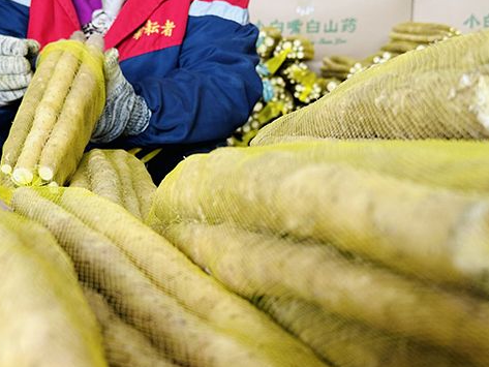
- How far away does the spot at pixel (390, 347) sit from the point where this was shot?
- Estimated at 0.639 meters.
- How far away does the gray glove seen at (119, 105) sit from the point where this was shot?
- Estimated at 1.279 meters.
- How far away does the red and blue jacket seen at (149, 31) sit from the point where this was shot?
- Estimated at 1.566 meters.
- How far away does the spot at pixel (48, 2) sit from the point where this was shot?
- Estimated at 1.549 meters.
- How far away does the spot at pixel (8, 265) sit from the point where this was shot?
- Estimated at 0.655 meters.
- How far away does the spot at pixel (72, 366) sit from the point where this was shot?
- Estimated at 0.607 meters.
